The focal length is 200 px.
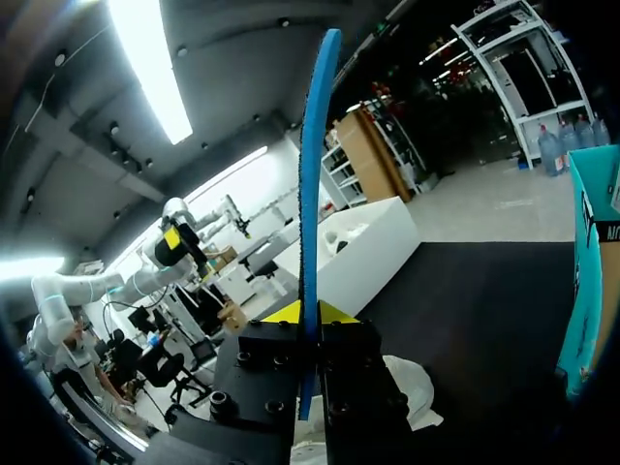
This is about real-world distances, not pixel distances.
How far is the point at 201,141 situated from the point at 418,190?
4.463 meters

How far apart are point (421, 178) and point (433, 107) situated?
158.7 cm

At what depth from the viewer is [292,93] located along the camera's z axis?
12.947ft

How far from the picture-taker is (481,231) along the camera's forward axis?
1326mm

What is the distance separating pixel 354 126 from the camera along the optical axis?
9.964 ft

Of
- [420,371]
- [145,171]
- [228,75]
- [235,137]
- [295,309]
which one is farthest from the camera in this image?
[235,137]

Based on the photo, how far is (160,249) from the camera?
36.5 centimetres

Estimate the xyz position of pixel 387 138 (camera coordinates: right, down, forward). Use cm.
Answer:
(120.8, -145.2, 291.0)

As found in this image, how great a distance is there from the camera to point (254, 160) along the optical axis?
15.227ft

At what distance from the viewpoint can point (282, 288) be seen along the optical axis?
63.81 inches

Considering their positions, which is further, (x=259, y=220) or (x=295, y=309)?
(x=259, y=220)

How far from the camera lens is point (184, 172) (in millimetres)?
4074

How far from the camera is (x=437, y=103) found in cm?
277.1

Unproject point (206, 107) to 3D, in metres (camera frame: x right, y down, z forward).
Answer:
(-1.872, -2.173, 2.850)

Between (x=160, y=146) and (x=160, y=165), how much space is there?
659mm

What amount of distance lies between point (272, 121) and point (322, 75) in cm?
550.2

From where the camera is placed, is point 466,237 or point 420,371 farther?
point 466,237
